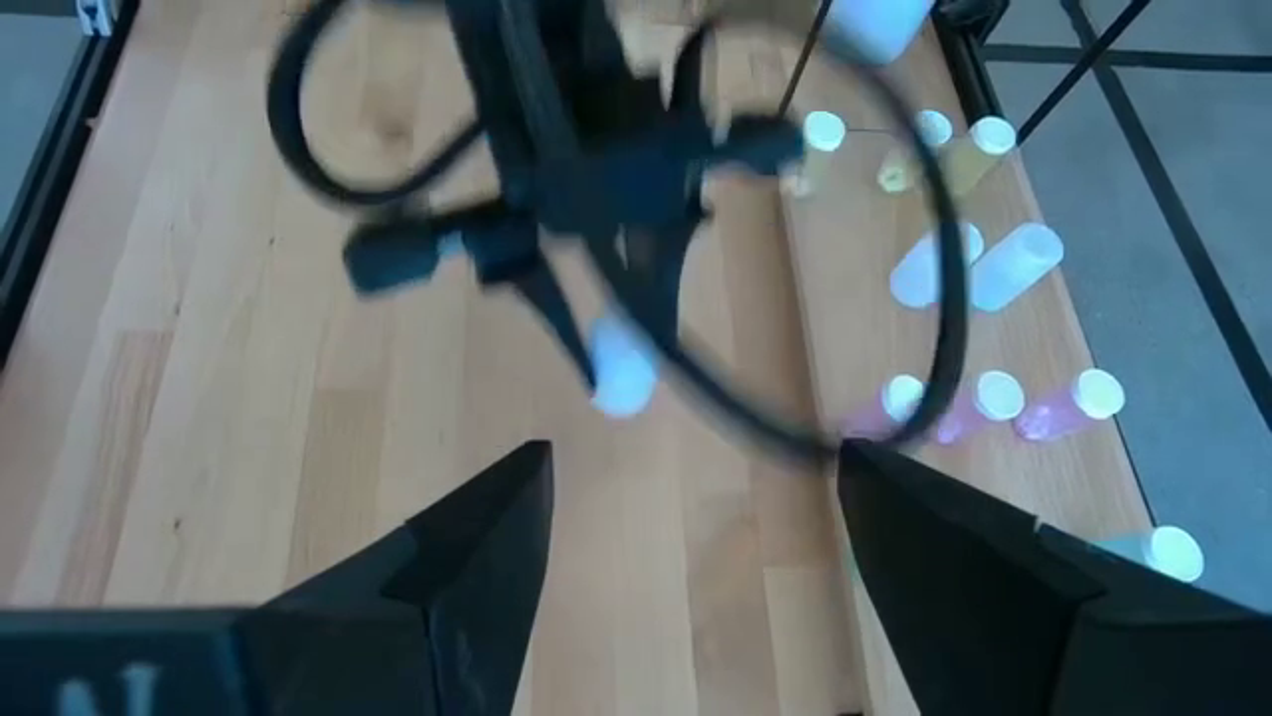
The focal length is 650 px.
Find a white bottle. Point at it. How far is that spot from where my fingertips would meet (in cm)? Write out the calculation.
Where the fingertips would meet: pixel (697, 463), depth ~ 10.9 cm
White bottle: pixel (1026, 255), depth ~ 39.3 cm
Ahead = object depth - fingertip depth = 39.3 - 10.9 = 28.4 cm
Right of the fingertips ~ 22.9 cm
Down from the fingertips ~ -7.8 cm
Total distance = sqrt(ahead**2 + right**2 + down**2) = sqrt(28.4**2 + 22.9**2 + (-7.8)**2) = 37.3 cm
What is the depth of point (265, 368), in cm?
42.1
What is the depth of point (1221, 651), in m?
0.043
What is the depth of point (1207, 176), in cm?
177.1
